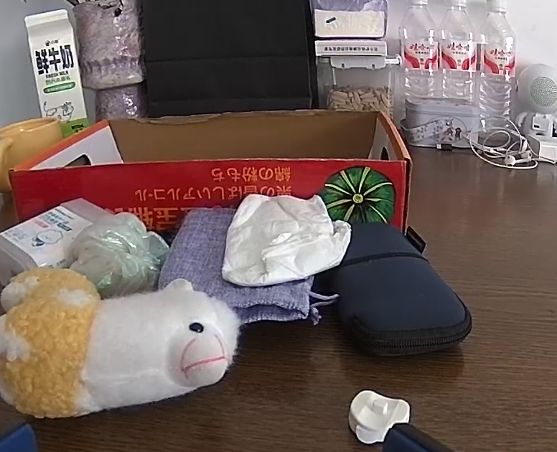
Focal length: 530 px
With the point at (x=321, y=176) set to zero depth, the point at (x=30, y=96) sits at 0.569 metres.
With the point at (x=548, y=379) set to zero depth, the red box seen at (x=211, y=184) sits at 0.145 metres.
With the plush sheep seen at (x=113, y=351) set to zero depth, the point at (x=222, y=258) sits at 0.117 metres.
With the point at (x=352, y=433) set to zero depth, the point at (x=551, y=115) sits at 0.542 metres.
Looking through the camera, the point at (x=199, y=103) is about 0.799 metres away.
Measured point to point, the red box seen at (x=211, y=184) and the plush sheep seen at (x=113, y=351) are 0.199 metres apart.
